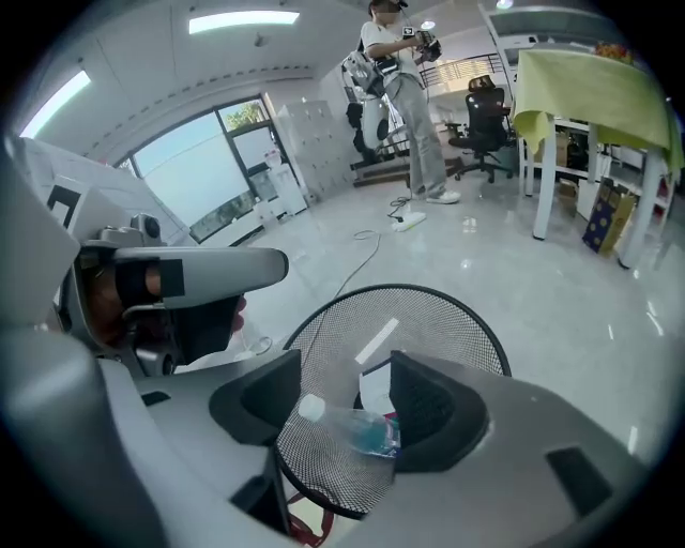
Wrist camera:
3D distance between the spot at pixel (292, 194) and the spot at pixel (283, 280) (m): 2.14
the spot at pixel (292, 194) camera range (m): 2.46
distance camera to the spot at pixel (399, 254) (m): 0.71
